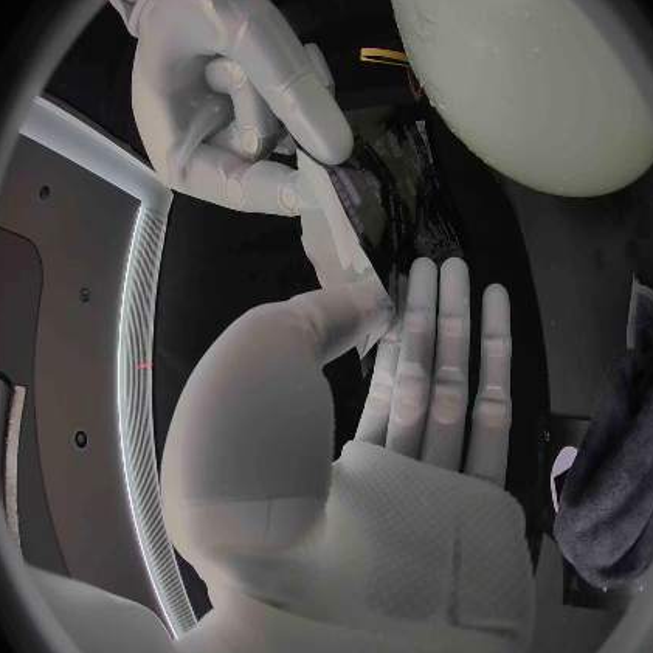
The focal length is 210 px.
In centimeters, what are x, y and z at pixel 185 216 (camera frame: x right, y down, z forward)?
(-80.0, -50.6, 100.2)

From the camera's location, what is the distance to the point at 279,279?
681 millimetres

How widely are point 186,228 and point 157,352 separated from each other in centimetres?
56.7

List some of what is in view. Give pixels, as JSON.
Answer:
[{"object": "dark packet", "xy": [383, 191]}, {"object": "mask", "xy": [340, 244]}, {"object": "balloon", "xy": [525, 67]}]

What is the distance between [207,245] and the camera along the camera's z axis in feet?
2.861

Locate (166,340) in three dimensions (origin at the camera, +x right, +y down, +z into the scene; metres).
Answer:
(-0.841, 0.044, 0.938)

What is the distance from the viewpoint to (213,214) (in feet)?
2.905

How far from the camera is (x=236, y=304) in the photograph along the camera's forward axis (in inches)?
29.48

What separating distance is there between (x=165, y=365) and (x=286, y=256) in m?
0.827

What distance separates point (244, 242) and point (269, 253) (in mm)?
144

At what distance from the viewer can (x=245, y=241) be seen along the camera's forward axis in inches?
30.35

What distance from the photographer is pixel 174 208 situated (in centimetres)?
108.6

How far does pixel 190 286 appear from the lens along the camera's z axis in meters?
0.892

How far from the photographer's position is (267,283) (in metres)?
0.701

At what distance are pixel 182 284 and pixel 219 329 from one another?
1.283ft
